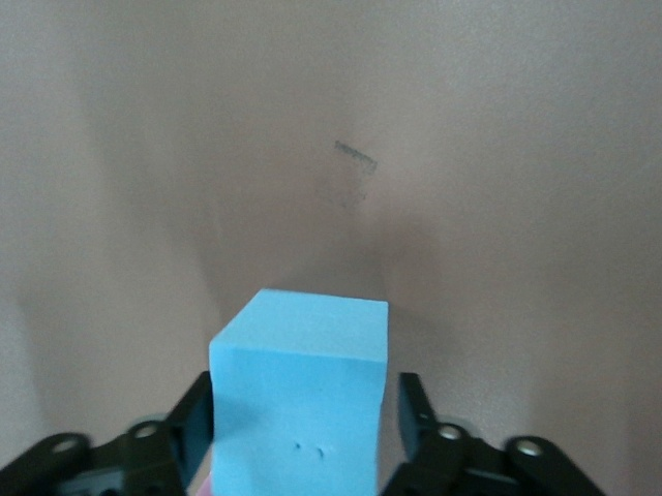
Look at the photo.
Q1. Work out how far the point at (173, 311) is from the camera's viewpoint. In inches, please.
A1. 7.6

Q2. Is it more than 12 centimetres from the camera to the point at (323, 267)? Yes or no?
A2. Yes

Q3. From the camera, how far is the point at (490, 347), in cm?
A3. 17.8

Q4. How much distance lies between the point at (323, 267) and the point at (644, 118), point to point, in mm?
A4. 140

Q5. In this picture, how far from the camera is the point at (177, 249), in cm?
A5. 18.6

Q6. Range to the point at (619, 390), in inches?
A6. 6.9

